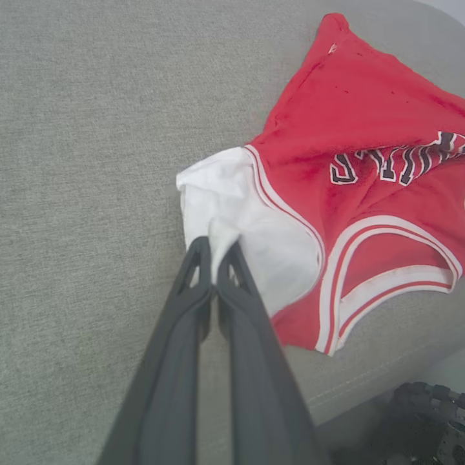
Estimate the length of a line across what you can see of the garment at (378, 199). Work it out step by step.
Real size ≈ 22.5 cm
Endpoints: (281, 97), (456, 281)
Size in the image = √((456 − 281)² + (281 − 97)²) = 254 px
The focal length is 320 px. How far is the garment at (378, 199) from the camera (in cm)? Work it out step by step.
Distance = focal length × real size ÷ size in the image = 320 × 22.5 ÷ 254 = 28.3 cm
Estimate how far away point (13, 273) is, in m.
0.181
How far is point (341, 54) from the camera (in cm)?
33.7
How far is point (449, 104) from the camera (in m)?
0.342
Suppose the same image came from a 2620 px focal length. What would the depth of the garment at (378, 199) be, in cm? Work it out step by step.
Distance = focal length × real size ÷ size in the image = 2620 × 22.5 ÷ 254 = 232.1 cm
